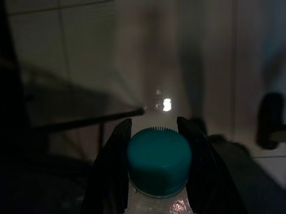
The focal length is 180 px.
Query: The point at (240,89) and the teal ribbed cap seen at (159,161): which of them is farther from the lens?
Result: point at (240,89)
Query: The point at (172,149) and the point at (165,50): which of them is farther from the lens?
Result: point at (165,50)
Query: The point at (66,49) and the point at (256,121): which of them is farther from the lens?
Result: point at (66,49)
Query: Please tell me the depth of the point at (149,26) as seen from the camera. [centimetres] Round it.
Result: 58
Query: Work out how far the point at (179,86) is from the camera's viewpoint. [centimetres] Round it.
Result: 59
